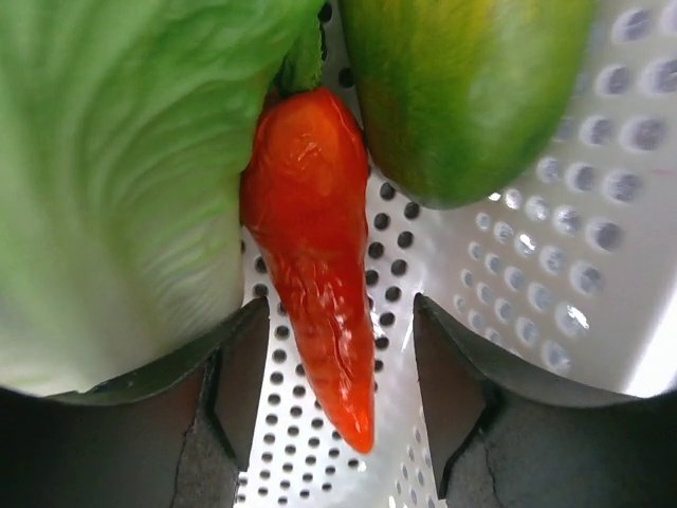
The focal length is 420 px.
Euclidean distance, fingertips → the red chili at (304, 179) in centimeters?
5.7 cm
Euclidean distance, fingertips → the orange-green fruit at (463, 82) in centimeters?
8.7 cm
Euclidean distance, fingertips → the white basket at (557, 267) in centimeters?
7.2 cm
